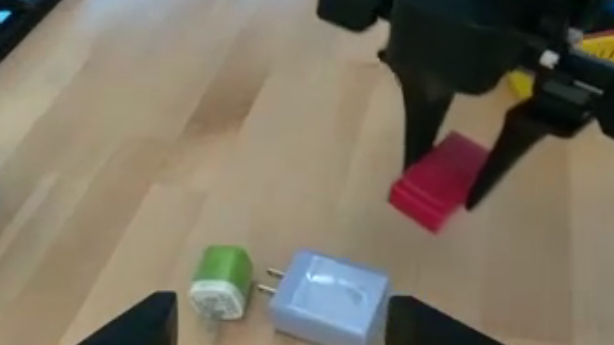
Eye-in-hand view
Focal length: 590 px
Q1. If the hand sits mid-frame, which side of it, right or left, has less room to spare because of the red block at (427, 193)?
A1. Right

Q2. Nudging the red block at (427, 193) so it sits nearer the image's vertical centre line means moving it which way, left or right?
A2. Left

